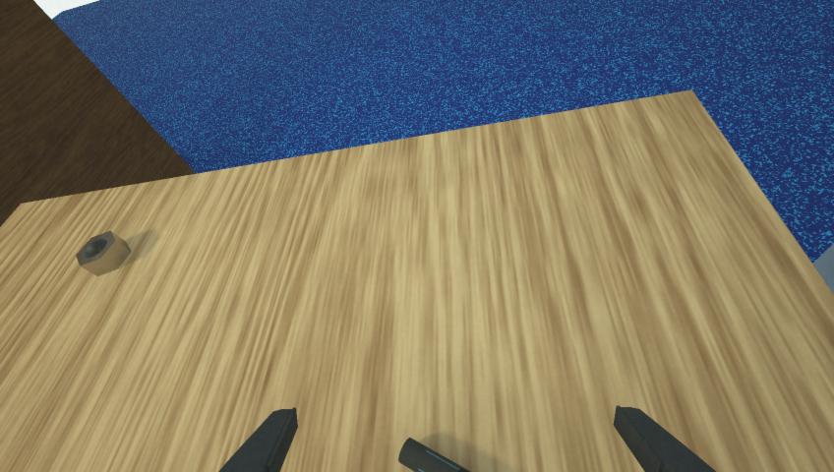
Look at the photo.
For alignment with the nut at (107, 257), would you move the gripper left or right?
left
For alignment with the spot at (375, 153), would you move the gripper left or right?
left
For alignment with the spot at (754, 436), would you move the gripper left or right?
right
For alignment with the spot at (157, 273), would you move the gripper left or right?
left
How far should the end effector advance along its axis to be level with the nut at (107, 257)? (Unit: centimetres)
27.6
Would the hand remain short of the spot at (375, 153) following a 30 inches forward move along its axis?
No.
